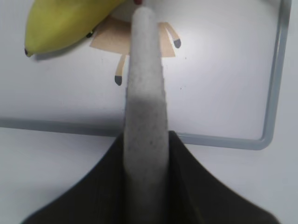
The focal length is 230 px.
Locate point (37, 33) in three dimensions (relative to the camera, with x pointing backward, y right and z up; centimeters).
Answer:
(-14.8, -7.2, 4.5)

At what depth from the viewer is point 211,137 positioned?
0.585 feet

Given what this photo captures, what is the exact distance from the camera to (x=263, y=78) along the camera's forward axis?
0.176 metres

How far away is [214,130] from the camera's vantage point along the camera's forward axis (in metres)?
0.179

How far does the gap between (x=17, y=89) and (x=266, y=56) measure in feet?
0.619

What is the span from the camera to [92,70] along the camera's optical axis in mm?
171

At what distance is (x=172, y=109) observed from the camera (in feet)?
0.578

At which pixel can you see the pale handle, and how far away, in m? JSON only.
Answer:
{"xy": [145, 116], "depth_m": 0.089}

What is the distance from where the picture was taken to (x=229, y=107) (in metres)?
0.178

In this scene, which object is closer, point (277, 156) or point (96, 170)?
point (96, 170)

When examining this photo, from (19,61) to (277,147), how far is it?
8.25 inches

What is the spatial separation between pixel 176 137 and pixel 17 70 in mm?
132

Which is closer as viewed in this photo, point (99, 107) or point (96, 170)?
point (96, 170)

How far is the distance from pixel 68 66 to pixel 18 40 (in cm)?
4.0

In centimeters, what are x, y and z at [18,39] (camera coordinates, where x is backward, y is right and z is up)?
(-16.8, -9.6, 4.6)

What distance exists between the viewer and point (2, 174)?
0.181m

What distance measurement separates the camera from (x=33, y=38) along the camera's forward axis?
15.0 cm
